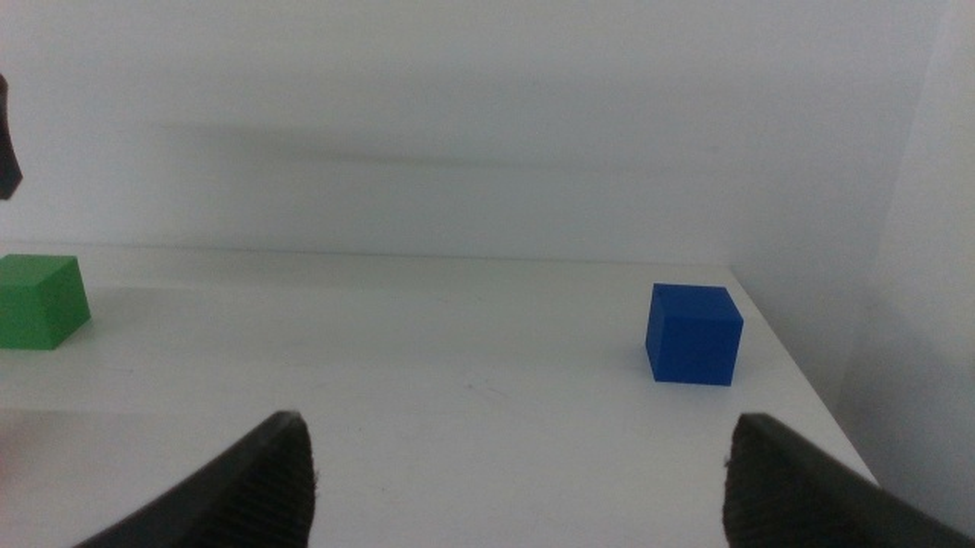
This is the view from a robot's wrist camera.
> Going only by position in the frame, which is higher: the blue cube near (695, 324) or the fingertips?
the blue cube near (695, 324)
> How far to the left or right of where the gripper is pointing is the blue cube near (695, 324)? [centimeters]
13.4 centimeters to the right
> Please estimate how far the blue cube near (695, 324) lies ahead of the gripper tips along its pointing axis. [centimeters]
32.6 centimeters
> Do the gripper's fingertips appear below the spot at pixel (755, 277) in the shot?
yes
